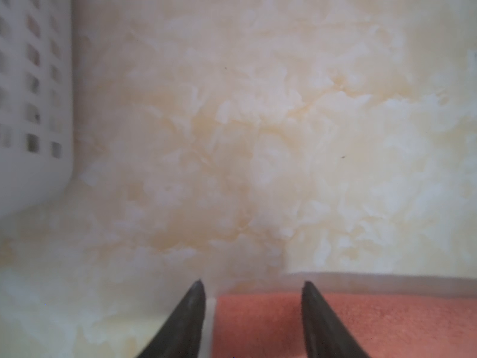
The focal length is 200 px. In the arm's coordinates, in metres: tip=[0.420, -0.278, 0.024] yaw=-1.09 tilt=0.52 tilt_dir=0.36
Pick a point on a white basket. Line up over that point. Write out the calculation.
White basket: pixel (21, 30)
Where the gripper would land: (248, 278)
Gap right in the picture ≈ -0.080 m
Gap up in the picture ≈ 0.098 m
Picture right, in the arm's axes = (cos(yaw), sin(yaw)) = (cos(-1.09), sin(-1.09)) = (0.462, -0.887)
Picture up, in the arm's axes = (-sin(yaw), cos(yaw)) = (0.887, 0.462)
Move = gap right * picture right + gap up * picture up = -0.080 * (0.462, -0.887) + 0.098 * (0.887, 0.462) = (0.050, 0.116) m
Goal = tip + move = (0.420, -0.278) + (0.050, 0.116) = (0.470, -0.162) m
Distance to move = sqrt(0.050^2 + 0.116^2) = 0.126 m
Lined up before the move (within 0.02 m)? 0.126 >= 0.02, so no
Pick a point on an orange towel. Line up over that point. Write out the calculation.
Orange towel: pixel (399, 326)
Where the gripper would land: (248, 278)
Gap right in the picture ≈ 0.077 m
Gap up in the picture ≈ -0.020 m
Picture right, in the arm's axes = (cos(yaw), sin(yaw)) = (cos(-1.09), sin(-1.09)) = (0.462, -0.887)
Picture up, in the arm's axes = (-sin(yaw), cos(yaw)) = (0.887, 0.462)
Move = gap right * picture right + gap up * picture up = 0.077 * (0.462, -0.887) + (-0.020) * (0.887, 0.462) = (0.018, -0.078) m
Goal = tip + move = (0.420, -0.278) + (0.018, -0.078) = (0.438, -0.356) m
Distance to move = sqrt(0.018^2 + (-0.078)^2) = 0.080 m
Lined up before the move (within 0.02 m)? 0.080 >= 0.02, so no
